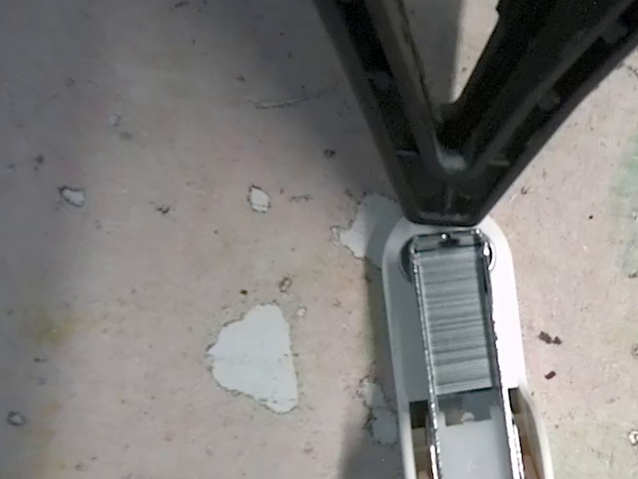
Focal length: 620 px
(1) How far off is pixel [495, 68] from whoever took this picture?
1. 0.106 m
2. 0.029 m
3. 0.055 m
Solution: 1. 0.106 m
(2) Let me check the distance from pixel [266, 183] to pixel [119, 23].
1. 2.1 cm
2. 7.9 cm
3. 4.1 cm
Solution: 3. 4.1 cm
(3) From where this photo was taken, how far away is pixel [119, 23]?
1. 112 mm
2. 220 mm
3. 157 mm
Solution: 3. 157 mm
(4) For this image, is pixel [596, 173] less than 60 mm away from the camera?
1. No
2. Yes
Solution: 1. No
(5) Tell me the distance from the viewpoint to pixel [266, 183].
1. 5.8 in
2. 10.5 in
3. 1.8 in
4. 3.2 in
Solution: 1. 5.8 in
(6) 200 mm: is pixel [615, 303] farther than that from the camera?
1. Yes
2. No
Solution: 2. No
